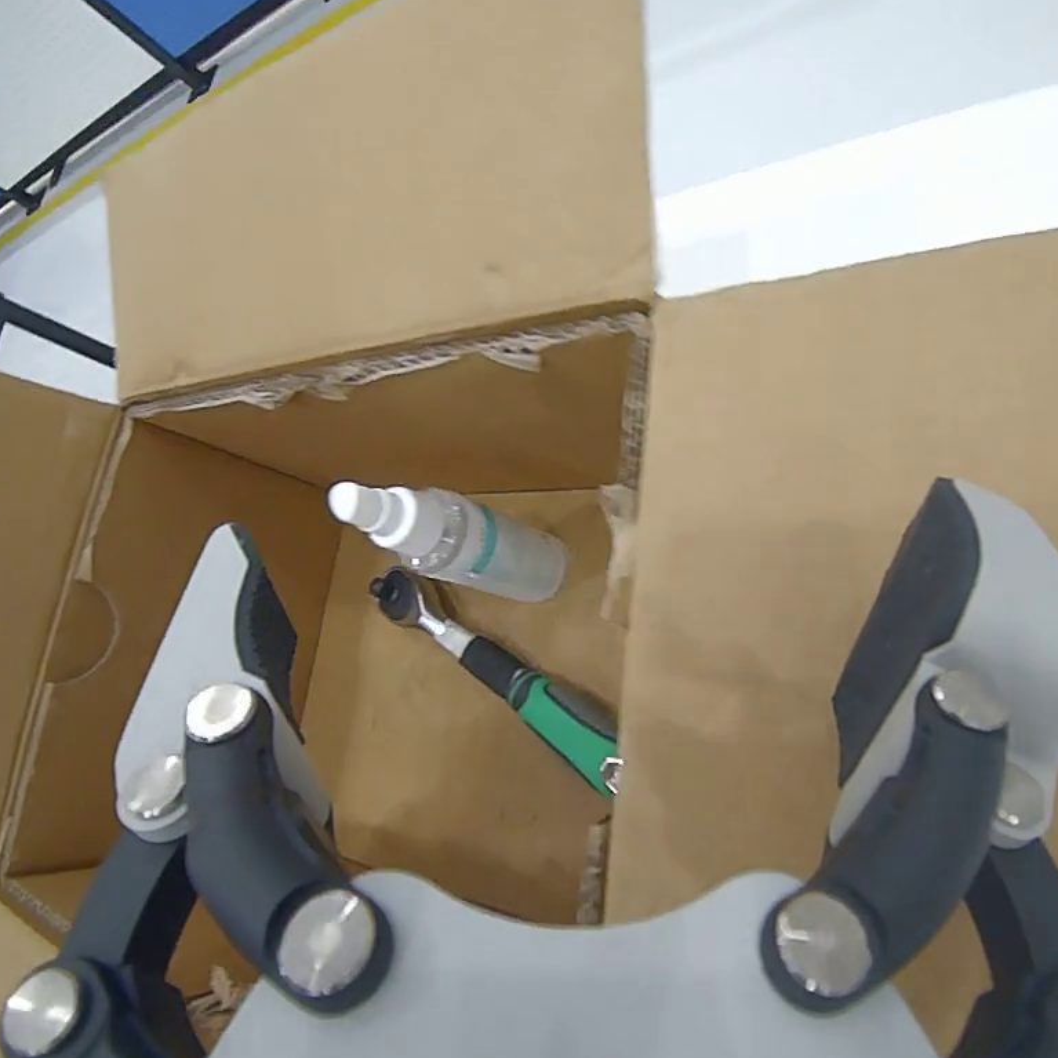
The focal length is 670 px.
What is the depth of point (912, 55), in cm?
112.8
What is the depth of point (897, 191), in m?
0.343
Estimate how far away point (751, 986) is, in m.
0.055
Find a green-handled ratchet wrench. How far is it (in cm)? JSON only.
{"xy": [569, 719], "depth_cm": 30.7}
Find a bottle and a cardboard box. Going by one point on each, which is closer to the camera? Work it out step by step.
Bottle: pixel (440, 533), depth ≈ 27.7 cm
Cardboard box: pixel (385, 260), depth ≈ 23.4 cm
Compare the depths: 23.4 < 27.7
Closer to the camera: cardboard box
